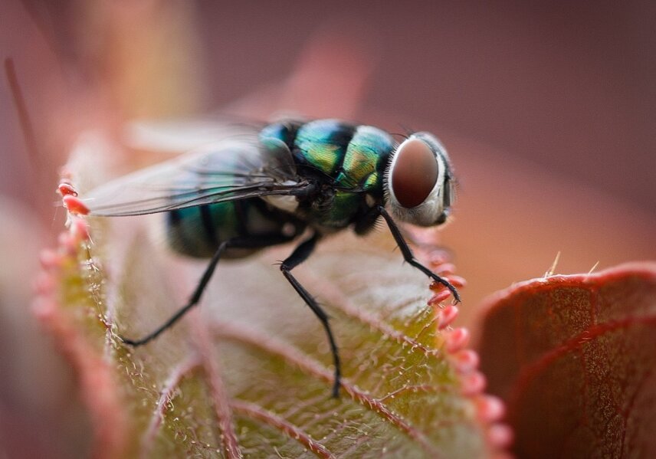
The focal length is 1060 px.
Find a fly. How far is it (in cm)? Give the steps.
Position in the image: (287, 196)
Endpoints: (85, 211), (453, 178)
Span in the image = sqrt((453 - 85)^2 + (211 - 178)^2) = 369 px
Real span ≈ 1.0 cm
Distance from the camera = focal length * real span / span in the image = 1060 * 1.0 / 369 = 2.9 cm
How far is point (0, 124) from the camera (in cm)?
3.5
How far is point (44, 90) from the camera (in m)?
0.034
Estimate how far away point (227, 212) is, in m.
0.031
